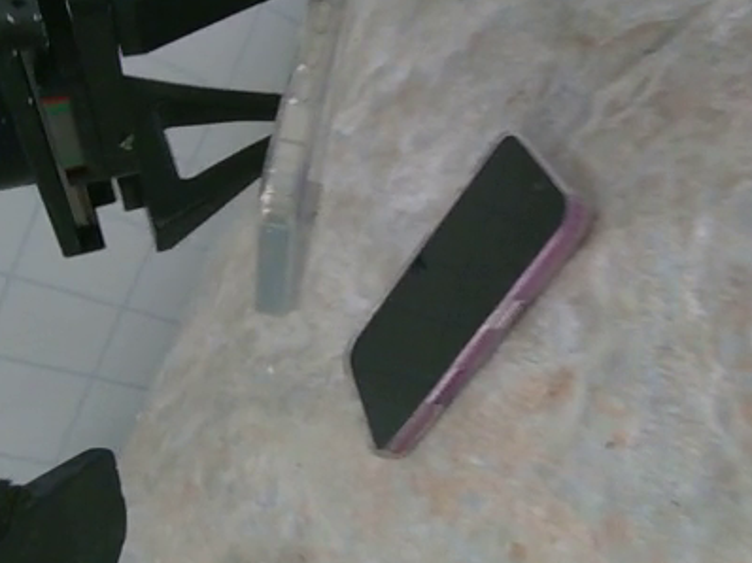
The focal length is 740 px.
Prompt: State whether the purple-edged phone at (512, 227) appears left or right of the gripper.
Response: right

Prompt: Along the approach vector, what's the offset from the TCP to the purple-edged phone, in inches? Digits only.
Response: 8.3

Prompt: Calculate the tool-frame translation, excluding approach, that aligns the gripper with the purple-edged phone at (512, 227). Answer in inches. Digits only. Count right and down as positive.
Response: (0.7, 2.7)

